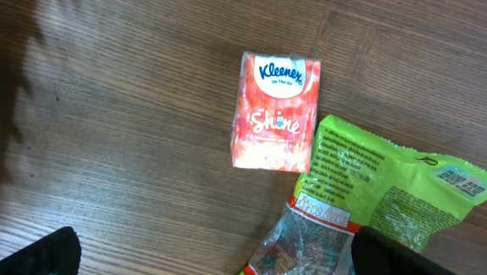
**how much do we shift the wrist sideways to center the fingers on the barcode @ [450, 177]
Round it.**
Right: 18cm

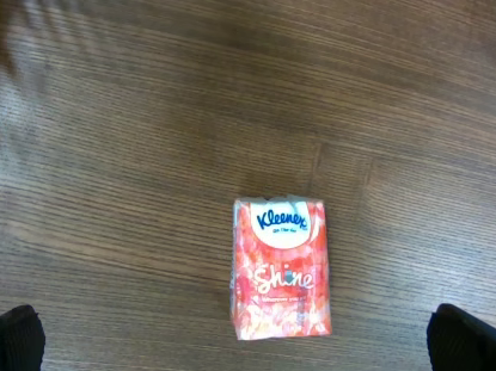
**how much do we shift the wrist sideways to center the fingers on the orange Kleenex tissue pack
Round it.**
Right: 2cm

